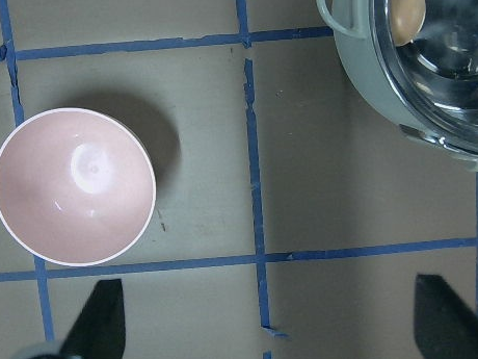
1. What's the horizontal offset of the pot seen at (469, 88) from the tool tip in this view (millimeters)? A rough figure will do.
Something like 212 mm to the right.
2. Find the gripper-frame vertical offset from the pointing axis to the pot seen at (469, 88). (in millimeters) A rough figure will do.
Around 50 mm up, I think.
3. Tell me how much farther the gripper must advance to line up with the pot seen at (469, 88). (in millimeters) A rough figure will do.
About 303 mm.
